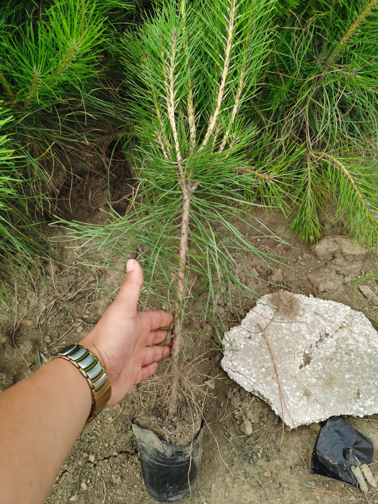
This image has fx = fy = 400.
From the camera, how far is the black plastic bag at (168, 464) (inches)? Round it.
Close to 22 inches.
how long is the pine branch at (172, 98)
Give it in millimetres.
163 millimetres.
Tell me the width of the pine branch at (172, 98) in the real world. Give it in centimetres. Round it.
I'd put it at 1 centimetre.
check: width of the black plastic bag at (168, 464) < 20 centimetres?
yes
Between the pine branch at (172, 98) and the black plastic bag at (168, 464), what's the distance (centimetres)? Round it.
48 centimetres or so.
